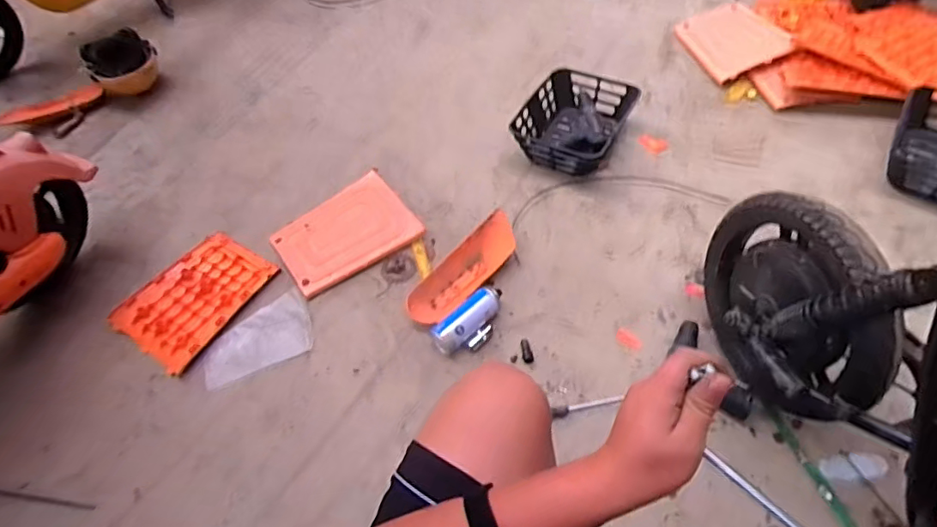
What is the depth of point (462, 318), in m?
1.126
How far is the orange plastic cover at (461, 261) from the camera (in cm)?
123.9
